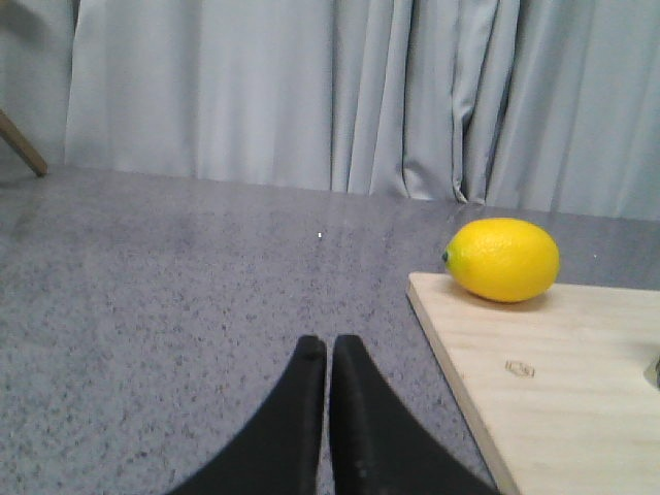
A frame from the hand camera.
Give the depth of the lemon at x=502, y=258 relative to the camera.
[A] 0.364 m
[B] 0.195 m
A

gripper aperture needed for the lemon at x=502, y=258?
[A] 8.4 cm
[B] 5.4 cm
A

